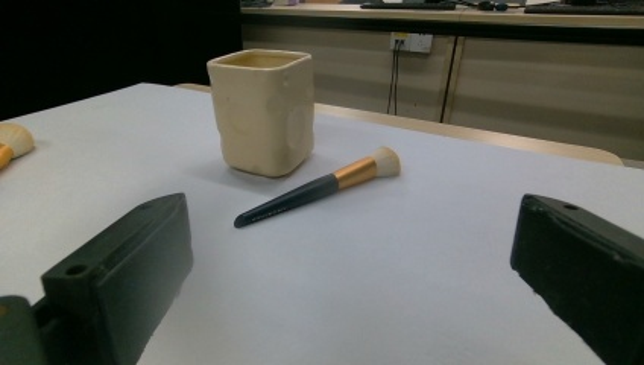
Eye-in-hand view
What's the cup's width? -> 9.5 cm
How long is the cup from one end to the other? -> 13.7 cm
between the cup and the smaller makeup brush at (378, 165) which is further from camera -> the smaller makeup brush
